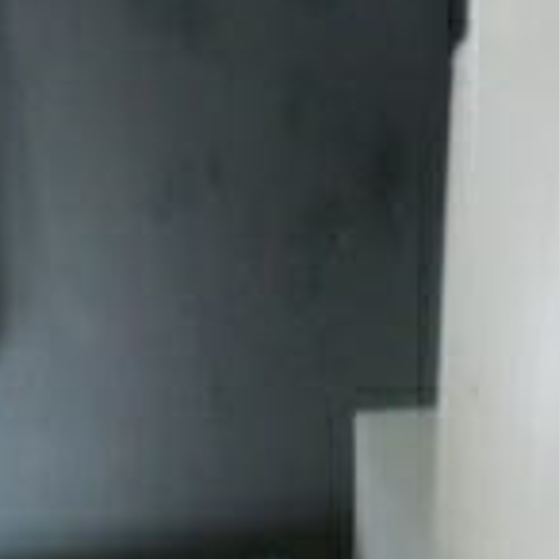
Can you tell how far pixel (x=350, y=292) is from the camera in centimetres? Reply in plain English. -> From the look of it, pixel (x=350, y=292) is 16.3 centimeters from the camera.
At what distance from the camera does pixel (x=231, y=361) appear in centimetres? Reply in plain English. -> Along the camera's viewing axis, pixel (x=231, y=361) is 17.2 centimeters out.
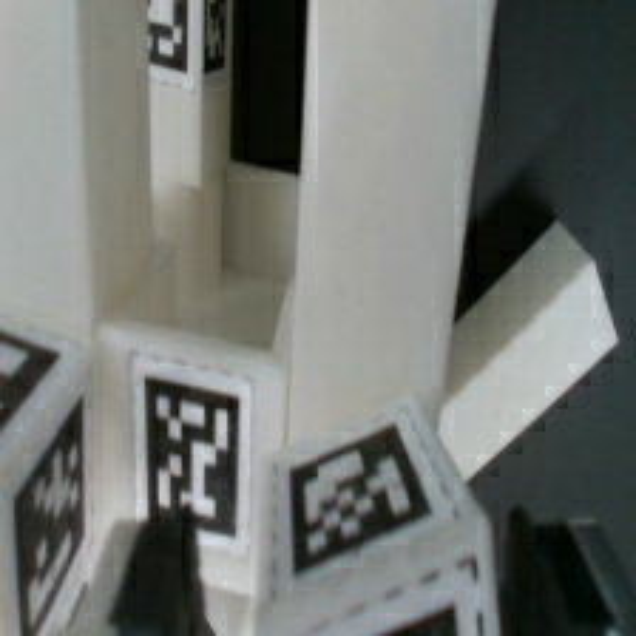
Can you tell how far the tall white post near (x=384, y=200) is from the camera in centimetres? Reply in plain English. -> From the look of it, the tall white post near (x=384, y=200) is 8.7 centimeters from the camera.
At what distance from the camera does the slanted white bar near (x=526, y=342) appear in centimetres? Reply in plain English. -> Along the camera's viewing axis, the slanted white bar near (x=526, y=342) is 16.4 centimeters out.
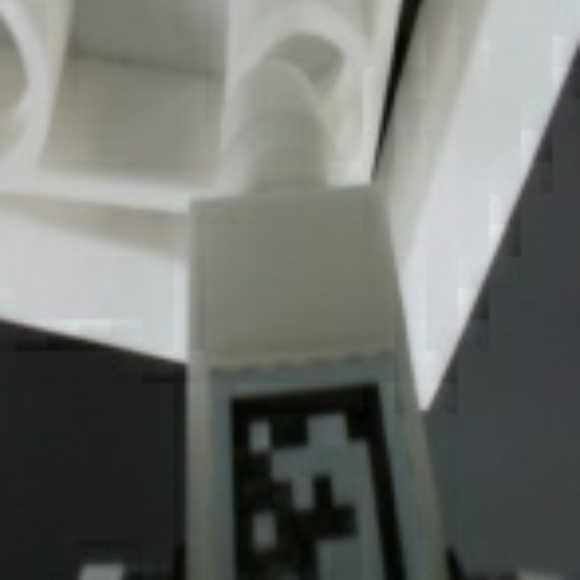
Can you tell how far pixel (x=286, y=25) is from the camera in centimetres? Reply in plain English. -> From the look of it, pixel (x=286, y=25) is 11.8 centimeters from the camera.
At what distance from the camera does pixel (x=112, y=447) appear in centimetres? Reply in plain English. -> Along the camera's viewing axis, pixel (x=112, y=447) is 21.9 centimeters out.
